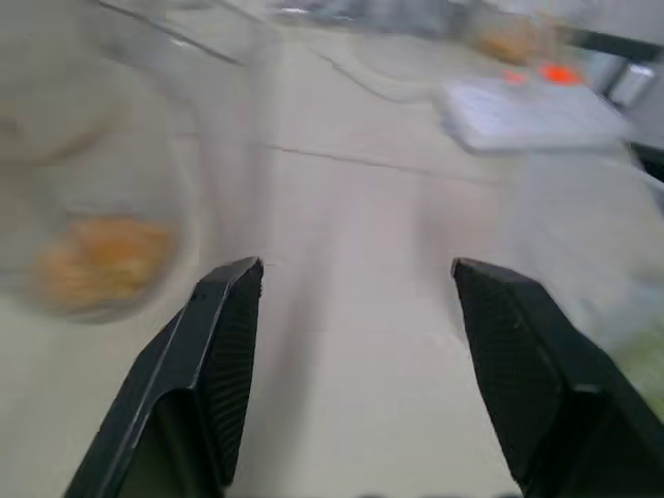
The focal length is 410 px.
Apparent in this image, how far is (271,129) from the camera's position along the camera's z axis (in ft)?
1.232

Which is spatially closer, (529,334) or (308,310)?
(529,334)

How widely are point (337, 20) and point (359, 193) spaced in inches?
11.97

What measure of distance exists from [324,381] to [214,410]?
17.5 cm

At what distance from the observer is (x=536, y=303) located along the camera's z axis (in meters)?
0.071

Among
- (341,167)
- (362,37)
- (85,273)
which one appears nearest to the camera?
(85,273)

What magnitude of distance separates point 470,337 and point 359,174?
0.880ft

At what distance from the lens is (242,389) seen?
7.6 centimetres

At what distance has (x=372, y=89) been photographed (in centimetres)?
43.3

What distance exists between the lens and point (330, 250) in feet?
0.957

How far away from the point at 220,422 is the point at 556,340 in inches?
2.14

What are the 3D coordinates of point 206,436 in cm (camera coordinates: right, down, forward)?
(-1.8, 2.8, 6.1)

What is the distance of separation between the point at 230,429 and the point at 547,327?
0.180 feet

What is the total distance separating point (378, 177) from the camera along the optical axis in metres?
0.351

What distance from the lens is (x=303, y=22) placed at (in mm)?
510

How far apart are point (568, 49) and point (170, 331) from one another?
22.72 inches

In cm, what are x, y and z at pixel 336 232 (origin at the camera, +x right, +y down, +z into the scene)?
(0.5, -1.1, 30.4)

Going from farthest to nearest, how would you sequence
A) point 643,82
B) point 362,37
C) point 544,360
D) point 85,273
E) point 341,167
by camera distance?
point 643,82
point 362,37
point 341,167
point 85,273
point 544,360

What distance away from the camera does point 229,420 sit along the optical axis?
0.225 feet

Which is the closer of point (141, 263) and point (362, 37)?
point (141, 263)

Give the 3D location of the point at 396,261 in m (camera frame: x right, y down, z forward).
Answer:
(0.048, 0.010, 0.292)

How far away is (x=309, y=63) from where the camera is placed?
45.3 centimetres
